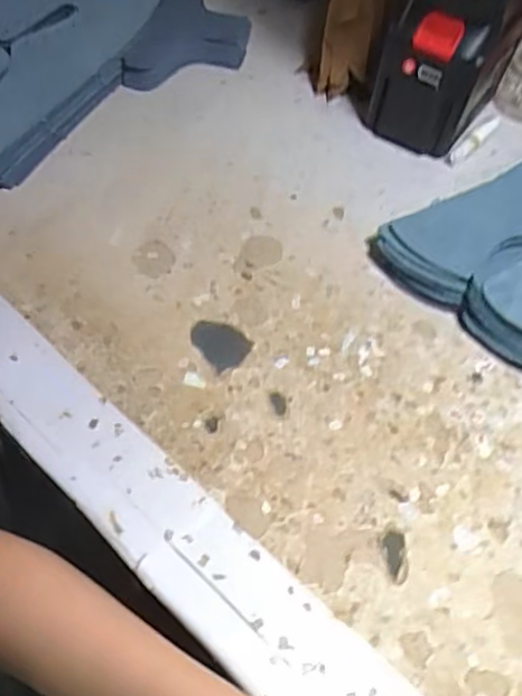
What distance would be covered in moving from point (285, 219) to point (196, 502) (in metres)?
0.243

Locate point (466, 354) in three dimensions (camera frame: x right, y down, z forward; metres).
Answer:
(0.137, 0.005, 0.473)

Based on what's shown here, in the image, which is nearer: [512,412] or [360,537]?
[360,537]

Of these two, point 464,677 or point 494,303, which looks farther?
point 494,303

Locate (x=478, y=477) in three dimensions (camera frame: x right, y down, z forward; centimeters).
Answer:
(13.1, 8.0, 42.0)

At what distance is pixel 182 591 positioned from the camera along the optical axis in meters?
0.358

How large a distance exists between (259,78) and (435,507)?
1.386ft

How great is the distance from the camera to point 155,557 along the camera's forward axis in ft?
1.199

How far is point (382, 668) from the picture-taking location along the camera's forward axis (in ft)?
1.140

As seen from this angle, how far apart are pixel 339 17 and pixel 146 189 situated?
0.217 m

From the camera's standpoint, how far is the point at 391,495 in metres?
0.406

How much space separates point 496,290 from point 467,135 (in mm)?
175

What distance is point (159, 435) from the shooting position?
410 millimetres

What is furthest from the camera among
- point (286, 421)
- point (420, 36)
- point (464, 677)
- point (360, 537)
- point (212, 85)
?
point (212, 85)

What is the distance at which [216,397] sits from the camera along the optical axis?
430 mm

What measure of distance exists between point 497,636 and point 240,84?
0.495 meters

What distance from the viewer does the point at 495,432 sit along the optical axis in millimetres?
440

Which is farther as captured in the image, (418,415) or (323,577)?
(418,415)

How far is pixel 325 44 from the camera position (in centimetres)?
59.9

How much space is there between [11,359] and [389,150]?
0.355 metres

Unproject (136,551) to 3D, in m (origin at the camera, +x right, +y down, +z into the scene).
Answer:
(-0.071, 0.115, 0.365)

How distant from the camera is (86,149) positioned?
56.9 centimetres

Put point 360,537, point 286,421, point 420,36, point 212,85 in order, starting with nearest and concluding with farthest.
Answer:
point 360,537 → point 286,421 → point 420,36 → point 212,85
